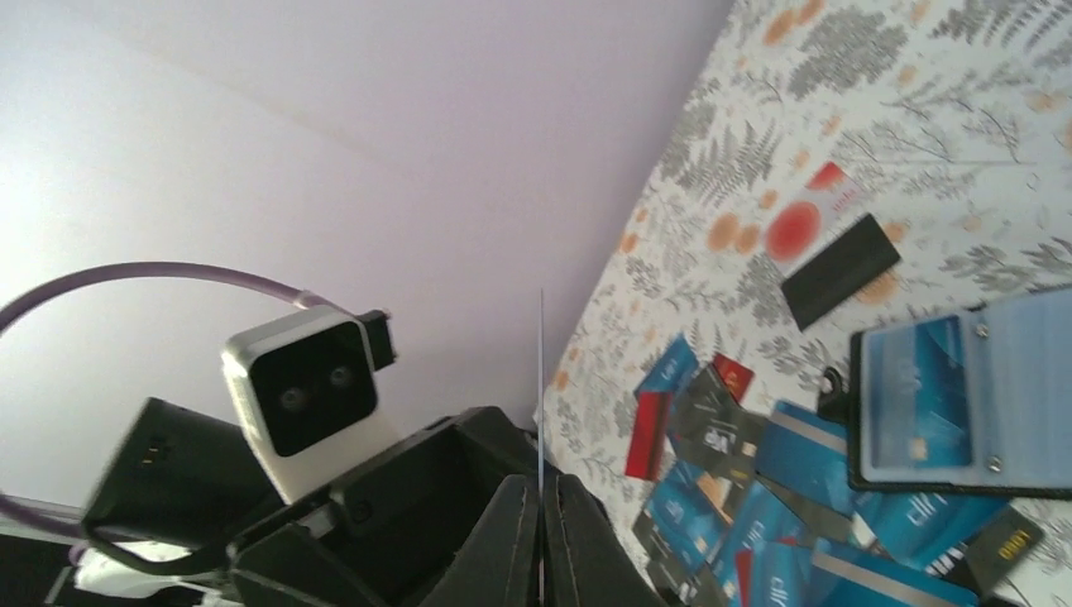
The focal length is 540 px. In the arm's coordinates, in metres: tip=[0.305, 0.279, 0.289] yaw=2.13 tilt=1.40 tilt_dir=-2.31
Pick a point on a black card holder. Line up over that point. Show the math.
Black card holder: at (967, 405)
Going straight down, the gripper lands: below the picture
Gap right in the picture ≈ -0.008 m
Gap up in the picture ≈ 0.128 m
Picture right, in the arm's axes = (cos(yaw), sin(yaw)) = (cos(2.13), sin(2.13)) = (-0.531, 0.848)
Picture up, in the arm's axes = (-sin(yaw), cos(yaw)) = (-0.848, -0.531)
Move = gap right · picture right + gap up · picture up = -0.008 · (-0.531, 0.848) + 0.128 · (-0.848, -0.531) = (-0.104, -0.075) m
Goal = tip + move = (0.305, 0.279) + (-0.104, -0.075) = (0.201, 0.204) m
Distance to move = √((-0.104)² + (-0.075)²) = 0.128 m
Lined up to begin with (within 0.02 m)? 0.128 ≥ 0.02, so no
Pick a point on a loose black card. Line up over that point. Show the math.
Loose black card: at (841, 268)
Going straight down, the gripper lands: below the picture
Gap right in the picture ≈ -0.029 m
Gap up in the picture ≈ 0.266 m
Picture right, in the arm's axes = (cos(yaw), sin(yaw)) = (cos(2.13), sin(2.13)) = (-0.531, 0.848)
Picture up, in the arm's axes = (-sin(yaw), cos(yaw)) = (-0.848, -0.531)
Move = gap right · picture right + gap up · picture up = -0.029 · (-0.531, 0.848) + 0.266 · (-0.848, -0.531) = (-0.210, -0.166) m
Goal = tip + move = (0.305, 0.279) + (-0.210, -0.166) = (0.095, 0.113) m
Distance to move = √((-0.210)² + (-0.166)²) = 0.268 m
Lined up to begin with (within 0.02 m)? 0.268 ≥ 0.02, so no
